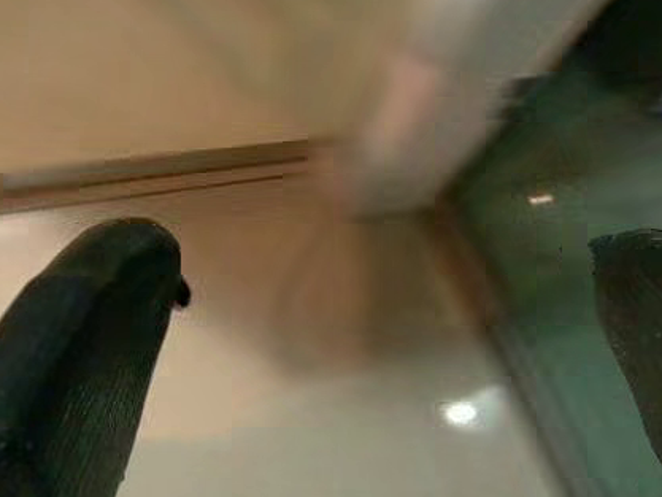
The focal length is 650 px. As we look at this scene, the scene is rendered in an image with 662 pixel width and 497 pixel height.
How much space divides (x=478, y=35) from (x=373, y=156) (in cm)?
26.3

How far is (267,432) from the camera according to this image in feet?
2.643

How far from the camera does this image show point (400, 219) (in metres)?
0.962

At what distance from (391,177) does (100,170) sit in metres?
0.423

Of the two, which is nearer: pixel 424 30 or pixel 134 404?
pixel 134 404

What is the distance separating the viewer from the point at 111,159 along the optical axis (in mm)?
870

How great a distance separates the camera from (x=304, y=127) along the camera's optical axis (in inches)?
38.00

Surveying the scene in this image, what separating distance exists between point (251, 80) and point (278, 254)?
0.771 ft

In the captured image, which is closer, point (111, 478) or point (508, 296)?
point (111, 478)

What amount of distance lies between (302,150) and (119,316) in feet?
2.962

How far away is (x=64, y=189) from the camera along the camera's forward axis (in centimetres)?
83.3

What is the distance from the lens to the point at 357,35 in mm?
812

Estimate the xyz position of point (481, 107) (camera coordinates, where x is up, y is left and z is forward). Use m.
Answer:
(0.200, -0.213, 0.897)

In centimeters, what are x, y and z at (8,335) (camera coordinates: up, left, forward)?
(-0.9, 3.2, 6.6)

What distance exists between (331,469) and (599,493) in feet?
1.173

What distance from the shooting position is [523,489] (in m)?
0.857

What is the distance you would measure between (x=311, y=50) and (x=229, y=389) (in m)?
0.437

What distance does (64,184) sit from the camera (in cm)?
83.5

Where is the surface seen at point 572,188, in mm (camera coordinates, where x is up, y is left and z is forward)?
(82, -326, 866)

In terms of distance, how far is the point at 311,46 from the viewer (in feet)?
2.629

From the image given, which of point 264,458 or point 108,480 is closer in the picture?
point 108,480
